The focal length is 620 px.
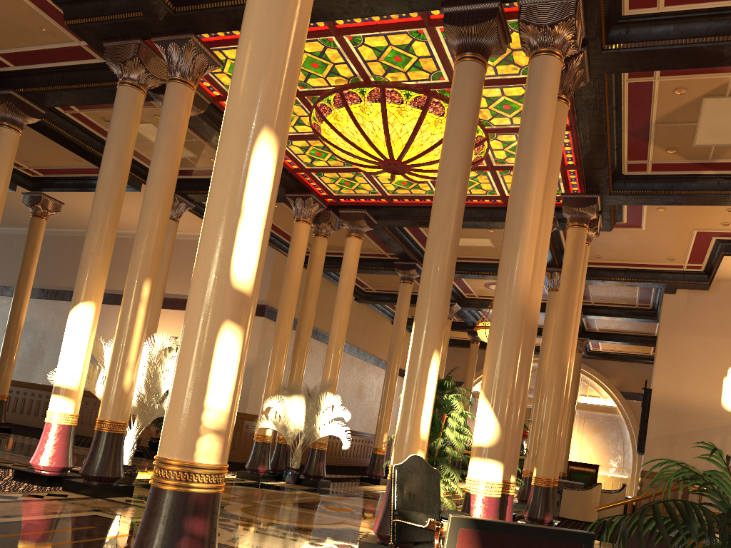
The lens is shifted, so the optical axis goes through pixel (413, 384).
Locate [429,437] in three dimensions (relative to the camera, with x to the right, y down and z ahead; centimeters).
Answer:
(18, 60, 709)

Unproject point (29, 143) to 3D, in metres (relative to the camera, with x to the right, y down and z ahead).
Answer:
(-8.14, -5.05, 13.01)

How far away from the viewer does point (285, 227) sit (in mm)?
16042

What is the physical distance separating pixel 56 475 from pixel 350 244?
7551 millimetres

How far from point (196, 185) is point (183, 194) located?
0.41m

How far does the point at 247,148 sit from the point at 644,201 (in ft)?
30.2

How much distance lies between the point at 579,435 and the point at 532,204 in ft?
71.8

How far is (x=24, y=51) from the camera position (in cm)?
947

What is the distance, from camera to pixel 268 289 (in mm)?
17094

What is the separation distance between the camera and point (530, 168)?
6.31 metres

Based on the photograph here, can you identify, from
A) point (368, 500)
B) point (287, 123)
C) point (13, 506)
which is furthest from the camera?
point (368, 500)

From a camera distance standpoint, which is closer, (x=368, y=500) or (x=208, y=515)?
(x=208, y=515)

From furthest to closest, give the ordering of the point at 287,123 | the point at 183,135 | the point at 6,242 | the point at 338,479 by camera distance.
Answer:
the point at 6,242, the point at 338,479, the point at 183,135, the point at 287,123

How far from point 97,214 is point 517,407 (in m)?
6.00

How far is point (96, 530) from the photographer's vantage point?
5548 millimetres

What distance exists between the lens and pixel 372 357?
79.5ft

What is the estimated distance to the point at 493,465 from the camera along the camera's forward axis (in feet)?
19.8

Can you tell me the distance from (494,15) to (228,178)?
470 cm

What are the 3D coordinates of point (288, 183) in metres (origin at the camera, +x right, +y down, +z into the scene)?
(-2.62, -4.09, 12.64)

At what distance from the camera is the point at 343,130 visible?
31.6 feet

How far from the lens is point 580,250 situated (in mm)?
10876

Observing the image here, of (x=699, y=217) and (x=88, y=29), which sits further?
(x=699, y=217)

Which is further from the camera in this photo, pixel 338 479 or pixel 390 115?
pixel 338 479
